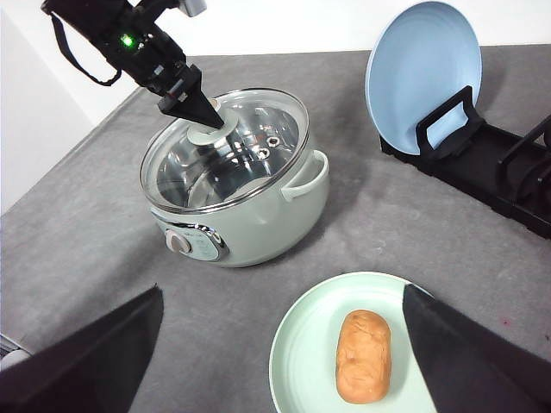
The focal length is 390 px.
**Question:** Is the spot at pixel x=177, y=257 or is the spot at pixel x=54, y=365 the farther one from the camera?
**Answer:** the spot at pixel x=177, y=257

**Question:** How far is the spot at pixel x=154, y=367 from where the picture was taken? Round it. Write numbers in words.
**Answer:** forty-nine centimetres

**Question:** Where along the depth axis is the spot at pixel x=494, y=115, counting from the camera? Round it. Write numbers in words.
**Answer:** fifty-nine centimetres

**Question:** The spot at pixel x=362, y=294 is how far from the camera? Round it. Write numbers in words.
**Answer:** forty-six centimetres

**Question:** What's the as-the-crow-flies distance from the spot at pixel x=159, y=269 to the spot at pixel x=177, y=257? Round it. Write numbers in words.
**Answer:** three centimetres

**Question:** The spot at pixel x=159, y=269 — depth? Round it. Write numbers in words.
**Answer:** sixty centimetres

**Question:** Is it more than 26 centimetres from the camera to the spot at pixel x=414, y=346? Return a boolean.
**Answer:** false

